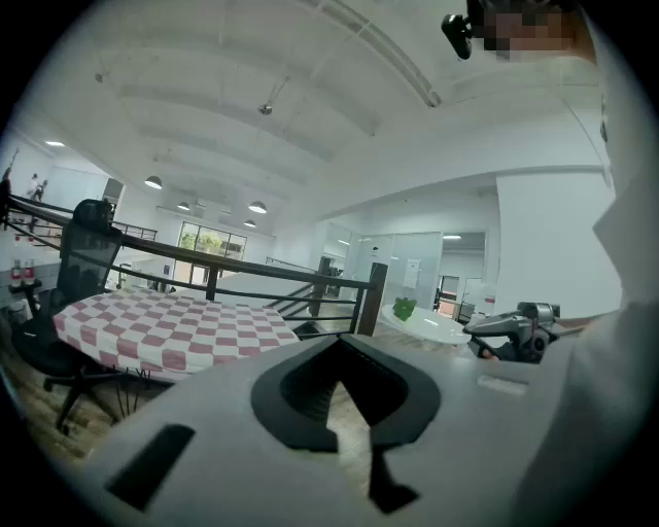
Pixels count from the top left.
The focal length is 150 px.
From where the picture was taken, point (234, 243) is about 637.8 centimetres away.
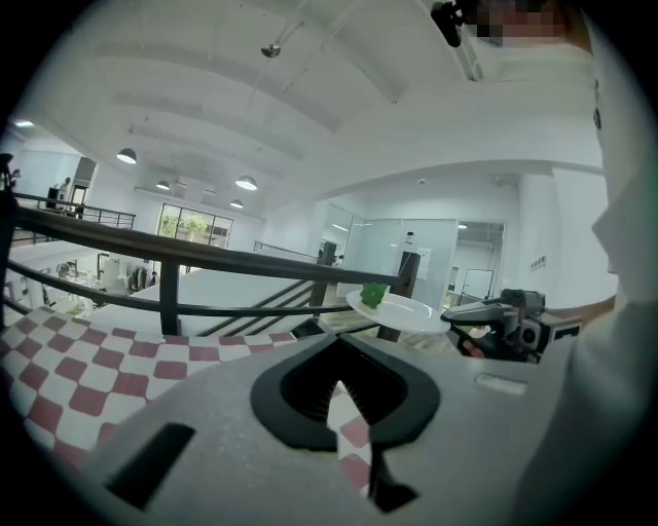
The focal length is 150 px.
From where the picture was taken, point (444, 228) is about 298.5 centimetres away.
